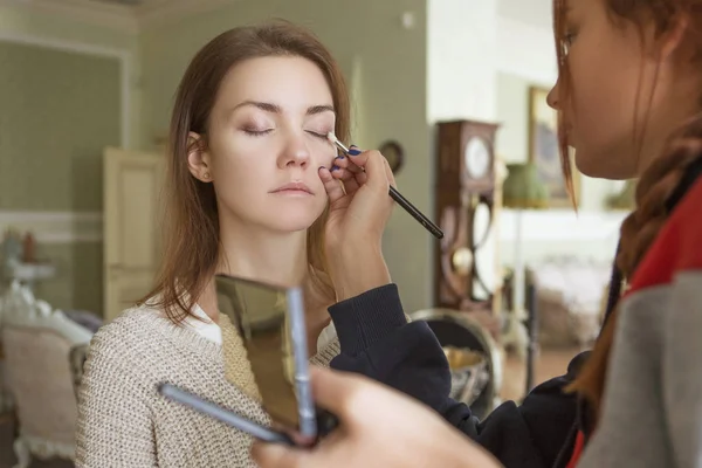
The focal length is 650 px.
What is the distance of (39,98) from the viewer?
201 inches

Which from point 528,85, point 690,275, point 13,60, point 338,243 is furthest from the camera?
point 528,85

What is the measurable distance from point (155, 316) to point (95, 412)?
0.14 m

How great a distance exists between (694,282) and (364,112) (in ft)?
11.6

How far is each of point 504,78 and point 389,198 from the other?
5.20 m

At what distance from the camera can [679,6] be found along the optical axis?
43cm

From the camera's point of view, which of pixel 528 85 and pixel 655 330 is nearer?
pixel 655 330

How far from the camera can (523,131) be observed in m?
5.84

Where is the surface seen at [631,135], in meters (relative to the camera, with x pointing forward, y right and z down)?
(0.49, 0.21, -0.07)

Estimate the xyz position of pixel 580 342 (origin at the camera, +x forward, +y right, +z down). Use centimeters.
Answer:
(538, 189, 89)

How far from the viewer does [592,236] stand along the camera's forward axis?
21.7 ft

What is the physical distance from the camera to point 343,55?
3.89 metres

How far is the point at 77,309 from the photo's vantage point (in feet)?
17.7

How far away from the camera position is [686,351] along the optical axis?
0.31 metres

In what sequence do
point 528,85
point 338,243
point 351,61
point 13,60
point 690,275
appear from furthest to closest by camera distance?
point 528,85, point 13,60, point 351,61, point 338,243, point 690,275

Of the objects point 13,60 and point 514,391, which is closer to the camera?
point 514,391

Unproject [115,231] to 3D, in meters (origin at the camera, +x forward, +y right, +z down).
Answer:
(4.92, -1.77, -0.02)

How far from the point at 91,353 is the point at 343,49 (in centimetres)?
330

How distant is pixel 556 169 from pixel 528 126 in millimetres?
544

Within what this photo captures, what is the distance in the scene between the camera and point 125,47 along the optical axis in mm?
5527

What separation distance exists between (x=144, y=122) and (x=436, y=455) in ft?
18.3

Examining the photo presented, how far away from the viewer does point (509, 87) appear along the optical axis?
18.7ft
